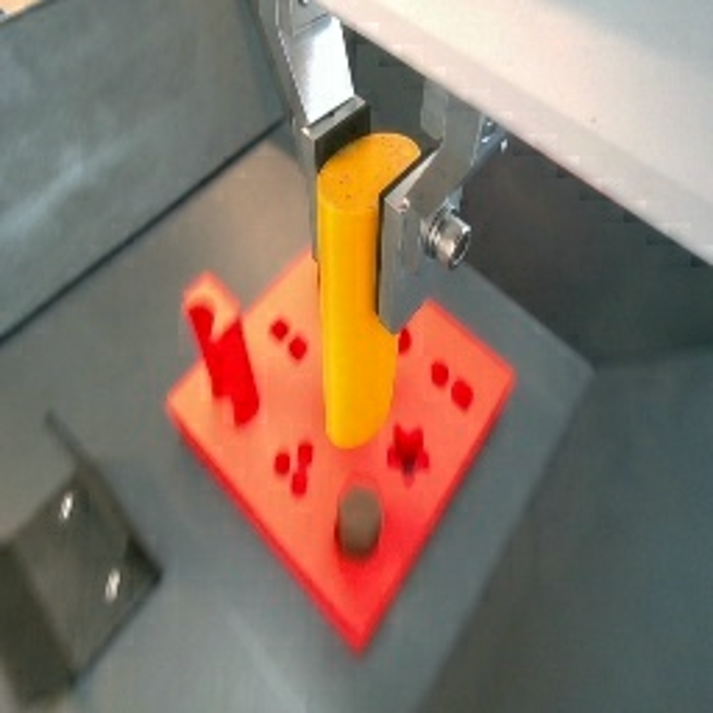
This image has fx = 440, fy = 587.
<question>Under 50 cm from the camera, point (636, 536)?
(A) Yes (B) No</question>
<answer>A</answer>
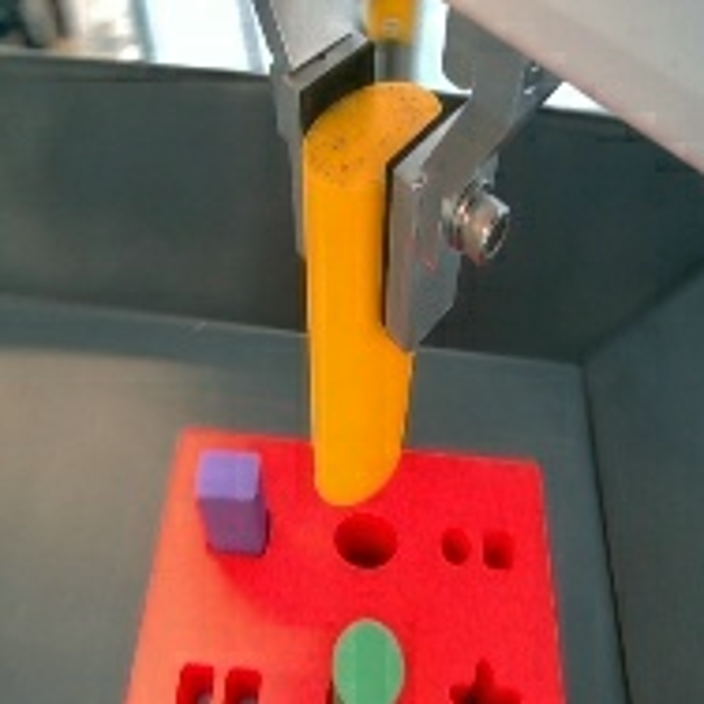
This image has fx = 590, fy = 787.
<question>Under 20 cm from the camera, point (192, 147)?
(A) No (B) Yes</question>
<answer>A</answer>
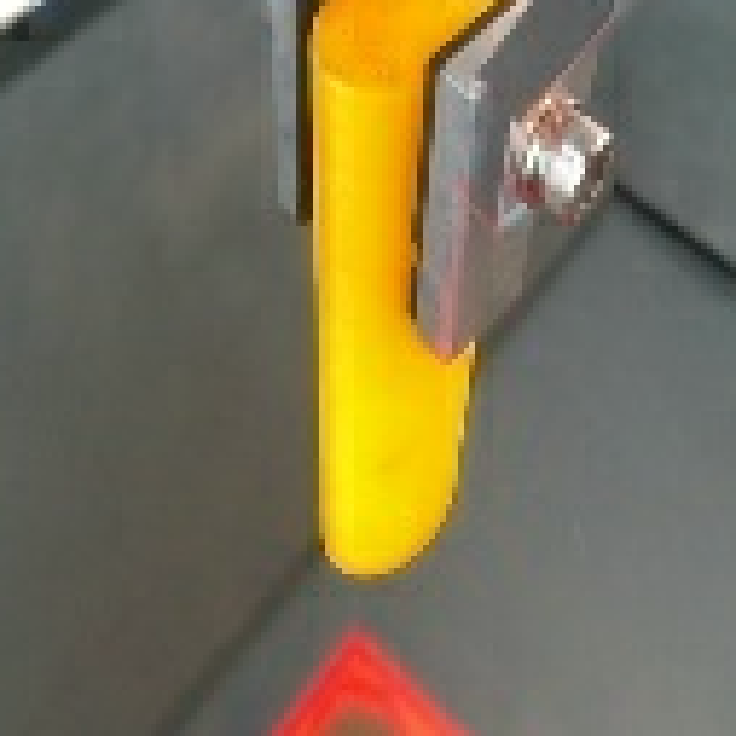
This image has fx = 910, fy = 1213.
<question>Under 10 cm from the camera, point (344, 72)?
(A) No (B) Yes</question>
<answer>A</answer>
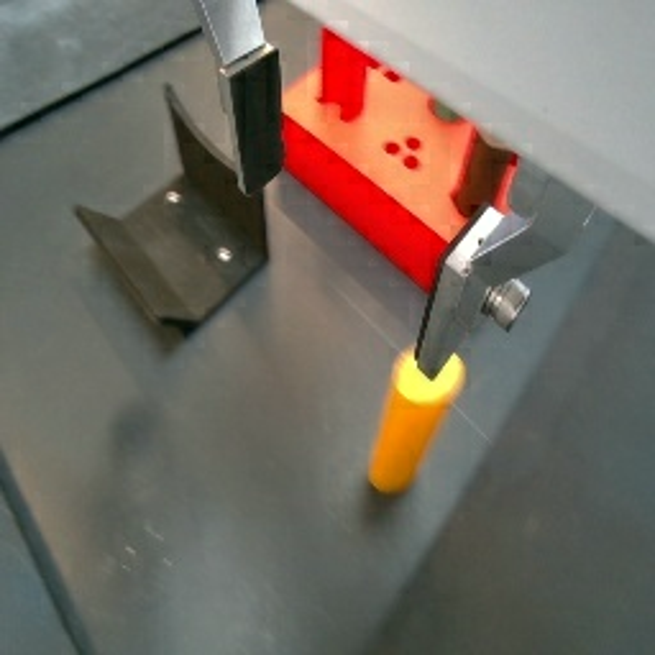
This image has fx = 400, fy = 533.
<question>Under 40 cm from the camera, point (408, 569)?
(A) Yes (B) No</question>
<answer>A</answer>
